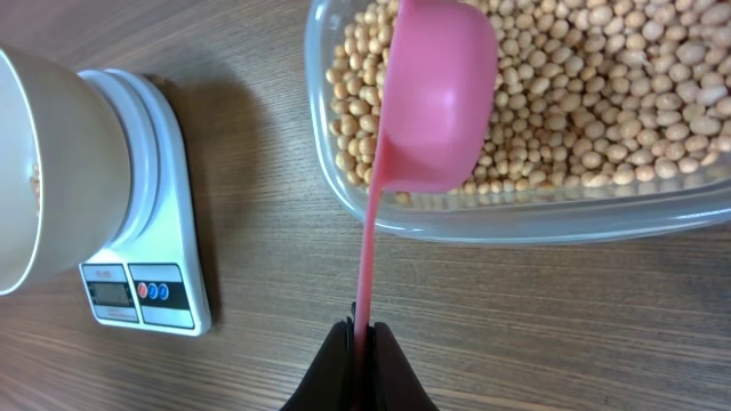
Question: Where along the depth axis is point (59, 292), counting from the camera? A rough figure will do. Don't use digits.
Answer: forty-one centimetres

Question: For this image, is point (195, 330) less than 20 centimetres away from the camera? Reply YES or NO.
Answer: NO

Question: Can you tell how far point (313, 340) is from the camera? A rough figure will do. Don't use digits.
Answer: twenty-five centimetres

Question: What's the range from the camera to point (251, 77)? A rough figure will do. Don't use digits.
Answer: twenty-six centimetres

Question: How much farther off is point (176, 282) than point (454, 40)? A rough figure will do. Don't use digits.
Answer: seventeen centimetres

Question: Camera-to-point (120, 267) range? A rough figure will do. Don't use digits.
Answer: thirty-one centimetres

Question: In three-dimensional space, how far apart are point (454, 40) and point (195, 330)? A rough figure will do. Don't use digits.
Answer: twenty-eight centimetres

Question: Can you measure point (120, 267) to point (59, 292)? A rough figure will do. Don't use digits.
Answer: seventeen centimetres

